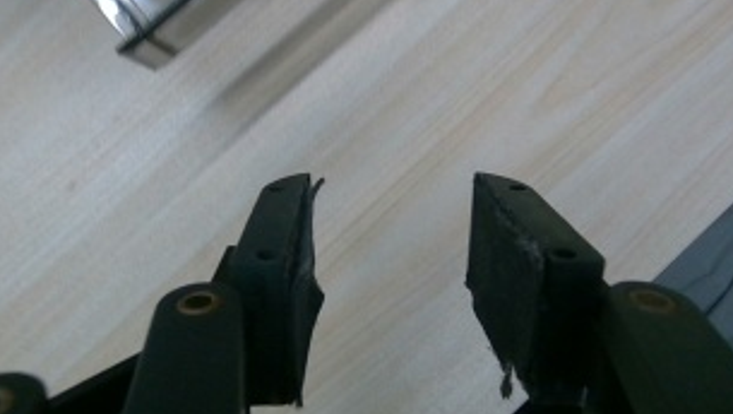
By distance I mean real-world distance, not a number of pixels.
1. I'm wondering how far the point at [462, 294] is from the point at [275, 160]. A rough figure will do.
7 centimeters
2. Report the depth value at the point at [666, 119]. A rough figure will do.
17 centimeters
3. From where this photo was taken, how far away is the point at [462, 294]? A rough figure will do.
17 centimeters
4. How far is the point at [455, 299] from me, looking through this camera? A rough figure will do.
17 centimeters
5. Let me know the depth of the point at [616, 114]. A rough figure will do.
17 centimeters
